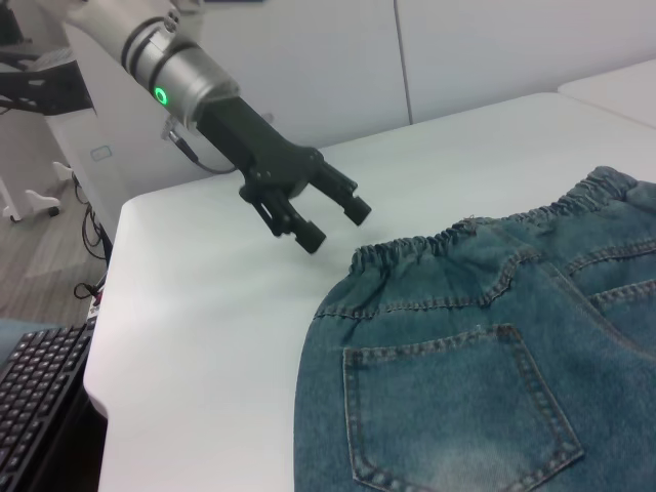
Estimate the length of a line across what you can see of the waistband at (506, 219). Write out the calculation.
Real size ~ 26.9 cm
Opposite edges: (351, 272), (632, 177)
Size in pixels = sqrt((632 - 351)**2 + (272 - 177)**2) = 297 px
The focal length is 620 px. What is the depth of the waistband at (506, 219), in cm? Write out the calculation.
Depth = focal length * real size / size in pixels = 620 * 26.9 / 297 = 56.2 cm
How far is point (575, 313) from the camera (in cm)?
41.7
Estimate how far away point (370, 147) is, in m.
0.805
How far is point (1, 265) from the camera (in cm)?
209.8
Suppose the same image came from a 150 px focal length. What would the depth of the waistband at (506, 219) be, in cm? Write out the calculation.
Depth = focal length * real size / size in pixels = 150 * 26.9 / 297 = 13.6 cm
